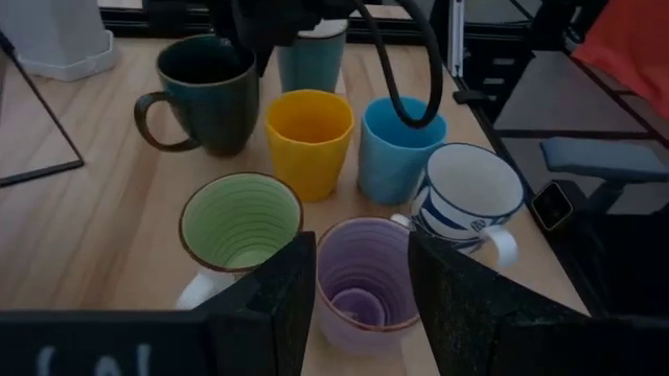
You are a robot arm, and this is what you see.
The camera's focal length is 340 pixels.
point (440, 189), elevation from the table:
106 mm.
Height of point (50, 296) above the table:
0 mm.
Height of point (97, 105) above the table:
0 mm.
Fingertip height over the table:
210 mm.
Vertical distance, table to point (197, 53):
113 mm.
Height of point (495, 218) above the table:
105 mm.
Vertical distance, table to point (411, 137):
61 mm.
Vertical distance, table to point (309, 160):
76 mm.
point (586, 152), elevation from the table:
43 mm.
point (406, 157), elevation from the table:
85 mm.
